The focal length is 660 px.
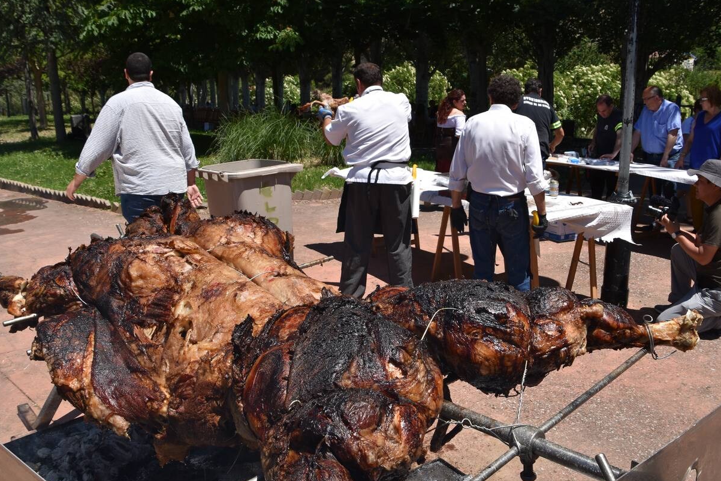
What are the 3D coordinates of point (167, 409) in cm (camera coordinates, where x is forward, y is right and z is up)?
(272, -79, -70)

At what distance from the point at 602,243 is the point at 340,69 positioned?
16603 mm

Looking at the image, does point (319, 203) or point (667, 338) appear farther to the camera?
point (319, 203)

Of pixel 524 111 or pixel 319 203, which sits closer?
pixel 524 111

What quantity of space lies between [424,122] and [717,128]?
12.5 m

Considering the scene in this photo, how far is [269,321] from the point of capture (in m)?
2.60

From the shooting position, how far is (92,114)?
116ft

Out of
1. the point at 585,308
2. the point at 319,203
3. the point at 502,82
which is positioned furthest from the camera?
the point at 319,203

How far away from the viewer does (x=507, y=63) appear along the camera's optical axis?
34238 millimetres

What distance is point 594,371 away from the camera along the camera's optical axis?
492 cm

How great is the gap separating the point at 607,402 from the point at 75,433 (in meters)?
3.35

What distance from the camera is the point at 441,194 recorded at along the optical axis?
6.77 metres

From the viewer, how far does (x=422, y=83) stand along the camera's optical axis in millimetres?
21430

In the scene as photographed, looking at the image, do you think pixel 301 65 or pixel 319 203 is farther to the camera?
pixel 301 65

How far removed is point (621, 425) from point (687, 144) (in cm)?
576

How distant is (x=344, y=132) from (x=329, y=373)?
126 inches

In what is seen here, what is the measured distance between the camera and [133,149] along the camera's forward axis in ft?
15.5

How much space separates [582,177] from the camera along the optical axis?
13.5 m

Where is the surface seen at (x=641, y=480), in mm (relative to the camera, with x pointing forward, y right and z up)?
(1633, 701, -599)

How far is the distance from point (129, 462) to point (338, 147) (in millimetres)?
10656

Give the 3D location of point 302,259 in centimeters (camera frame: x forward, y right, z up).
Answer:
(789, -69, -23)

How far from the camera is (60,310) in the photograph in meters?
3.49

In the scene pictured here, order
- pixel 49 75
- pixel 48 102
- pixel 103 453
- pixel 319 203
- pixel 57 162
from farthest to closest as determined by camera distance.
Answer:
pixel 48 102 > pixel 49 75 > pixel 57 162 > pixel 319 203 > pixel 103 453
